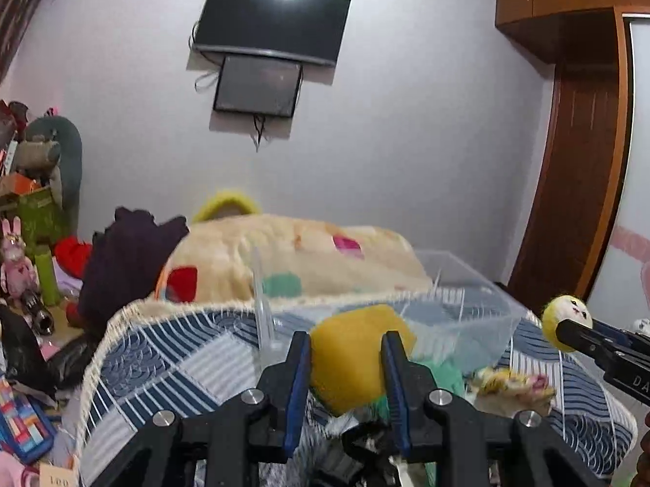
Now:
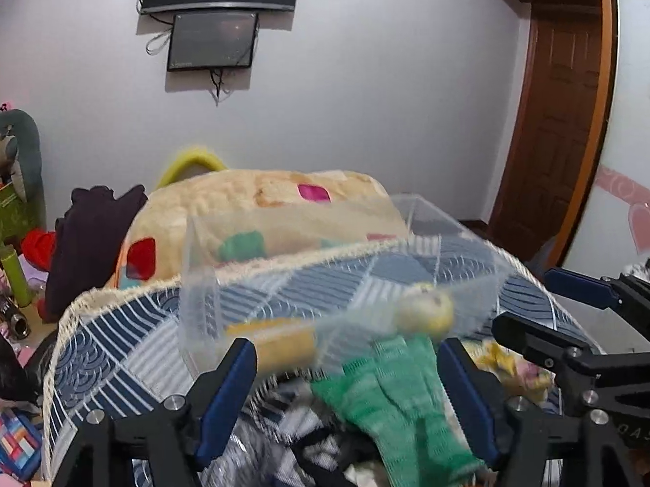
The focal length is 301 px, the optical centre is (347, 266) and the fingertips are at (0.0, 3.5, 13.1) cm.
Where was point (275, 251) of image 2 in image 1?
[313, 293]
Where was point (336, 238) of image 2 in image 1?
[367, 286]
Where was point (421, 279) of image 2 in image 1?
[446, 325]
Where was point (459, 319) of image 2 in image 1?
[477, 356]
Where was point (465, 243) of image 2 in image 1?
[486, 296]
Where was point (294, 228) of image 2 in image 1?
[328, 275]
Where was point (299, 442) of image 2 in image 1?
[348, 436]
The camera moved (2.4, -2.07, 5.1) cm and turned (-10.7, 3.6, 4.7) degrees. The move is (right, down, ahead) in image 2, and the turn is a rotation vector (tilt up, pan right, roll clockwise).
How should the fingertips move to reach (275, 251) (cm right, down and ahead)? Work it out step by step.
Same point in image 1: (313, 293)
Lens distortion: too large to triangulate
Depth by eye ≈ 31.3 cm
Right of the camera = (x − centre x) × depth ÷ focal length = (275 − 347) × 31.3 ÷ 301 = -7.5 cm
Down from the camera = (y − centre y) × depth ÷ focal length = (251 − 266) × 31.3 ÷ 301 = -1.6 cm
From the fingertips = (right, down, depth) − fingertips = (-7.5, -1.6, 31.3) − (0.0, 3.5, 13.1) = (-7.5, -5.1, 18.2) cm
If I closed now, would that point be between the fingertips? no
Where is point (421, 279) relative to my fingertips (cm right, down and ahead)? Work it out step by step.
Same point in image 1: (446, 325)
Lens distortion: too large to triangulate
Depth by eye ≈ 32.8 cm
Right of the camera ≈ 8.3 cm
Down from the camera ≈ 1.5 cm
From the fingertips = (right, down, depth) − fingertips = (8.3, 1.5, 32.8) − (0.0, 3.5, 13.1) = (8.3, -2.0, 19.7) cm
If I closed now, would that point be between the fingertips? no
